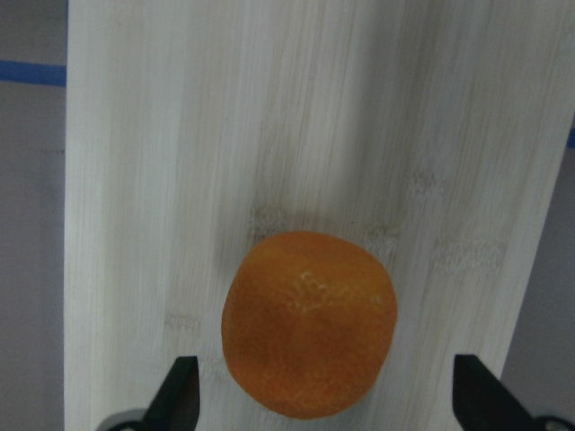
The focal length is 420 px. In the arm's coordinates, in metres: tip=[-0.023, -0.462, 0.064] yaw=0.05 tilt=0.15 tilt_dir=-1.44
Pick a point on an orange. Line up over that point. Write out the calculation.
Orange: pixel (310, 322)
Spot straight below the gripper: (322, 366)
Gap right in the picture ~ -0.005 m
Gap up in the picture ~ 0.025 m
Picture right, in the arm's axes = (cos(yaw), sin(yaw)) = (cos(0.05), sin(0.05)) = (0.999, 0.050)
Picture up, in the arm's axes = (-sin(yaw), cos(yaw)) = (-0.050, 0.999)
Move = gap right * picture right + gap up * picture up = -0.005 * (0.999, 0.050) + 0.025 * (-0.050, 0.999) = (-0.006, 0.025) m
Goal = tip + move = (-0.023, -0.462) + (-0.006, 0.025) = (-0.029, -0.437) m
Length of the move = sqrt((-0.006)**2 + 0.025**2) = 0.026 m
Lined up before the move (within 0.02 m)? 0.026 >= 0.02, so no
